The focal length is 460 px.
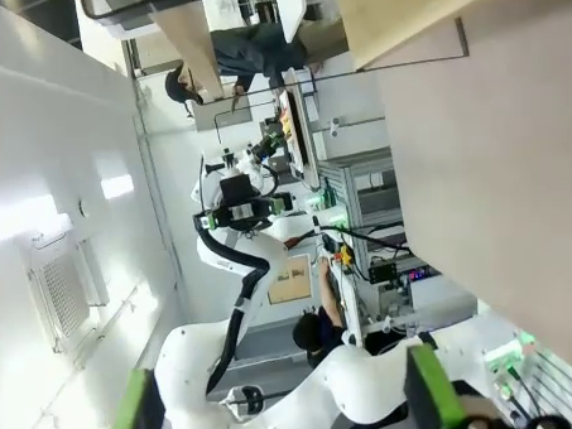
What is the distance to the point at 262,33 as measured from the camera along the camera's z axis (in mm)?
2188

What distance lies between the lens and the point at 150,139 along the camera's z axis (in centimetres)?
559.1

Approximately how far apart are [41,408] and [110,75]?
3.727m

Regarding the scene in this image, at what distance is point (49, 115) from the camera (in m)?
3.095

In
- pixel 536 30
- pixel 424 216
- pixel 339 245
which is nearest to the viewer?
pixel 536 30

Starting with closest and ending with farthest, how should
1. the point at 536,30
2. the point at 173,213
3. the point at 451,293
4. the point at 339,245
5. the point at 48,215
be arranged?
1. the point at 536,30
2. the point at 451,293
3. the point at 339,245
4. the point at 48,215
5. the point at 173,213

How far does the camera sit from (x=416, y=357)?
12.9 cm

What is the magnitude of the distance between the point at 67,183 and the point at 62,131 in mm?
437

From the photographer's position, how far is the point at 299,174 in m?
2.403

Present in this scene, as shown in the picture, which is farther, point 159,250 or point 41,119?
point 159,250

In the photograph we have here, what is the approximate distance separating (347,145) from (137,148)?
9.659 ft

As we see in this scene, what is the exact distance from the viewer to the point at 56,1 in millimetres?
4531

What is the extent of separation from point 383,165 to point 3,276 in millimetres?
2128

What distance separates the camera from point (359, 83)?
3866mm

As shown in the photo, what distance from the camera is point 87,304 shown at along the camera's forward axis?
310.9cm

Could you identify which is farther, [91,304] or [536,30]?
[91,304]

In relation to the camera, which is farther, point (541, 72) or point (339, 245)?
point (339, 245)

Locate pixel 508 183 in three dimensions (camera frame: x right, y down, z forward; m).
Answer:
(0.283, -0.040, 0.532)

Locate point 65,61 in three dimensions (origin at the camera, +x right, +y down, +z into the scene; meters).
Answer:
(-1.916, -1.355, 3.493)

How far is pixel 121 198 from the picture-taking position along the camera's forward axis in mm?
4427

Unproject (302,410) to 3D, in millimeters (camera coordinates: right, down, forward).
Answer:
(34, 380, 826)

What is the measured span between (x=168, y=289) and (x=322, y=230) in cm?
347.3

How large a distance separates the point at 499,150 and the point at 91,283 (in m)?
3.279
